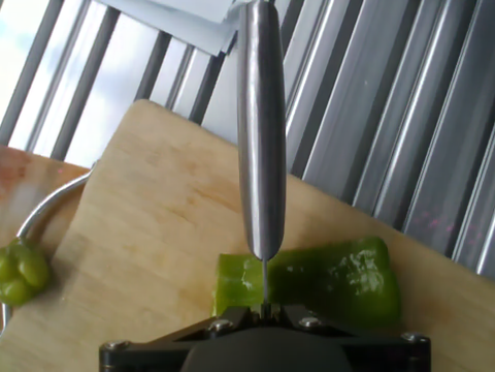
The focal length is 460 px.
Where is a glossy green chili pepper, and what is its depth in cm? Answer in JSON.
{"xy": [17, 270], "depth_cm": 28.0}
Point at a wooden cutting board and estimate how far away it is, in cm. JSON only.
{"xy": [156, 223], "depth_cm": 30.2}
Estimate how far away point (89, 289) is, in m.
0.299
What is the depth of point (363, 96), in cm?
33.1
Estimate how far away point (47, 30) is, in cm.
32.7
